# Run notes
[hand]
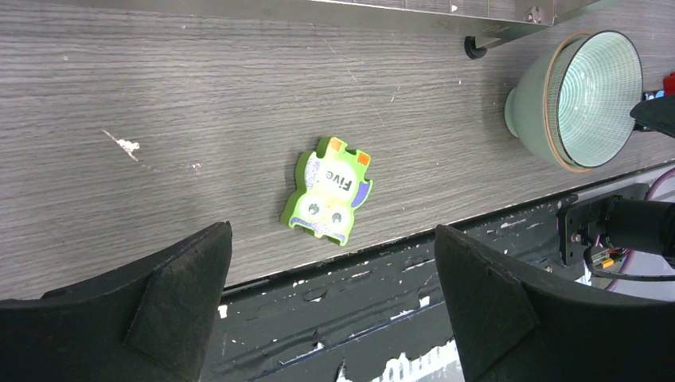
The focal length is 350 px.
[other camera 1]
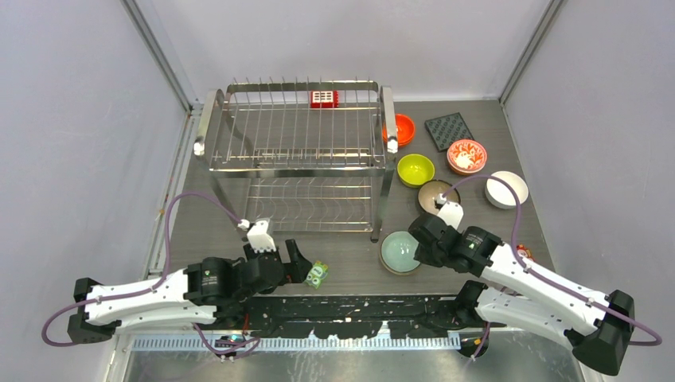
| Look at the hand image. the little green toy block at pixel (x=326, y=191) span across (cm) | 5.4 |
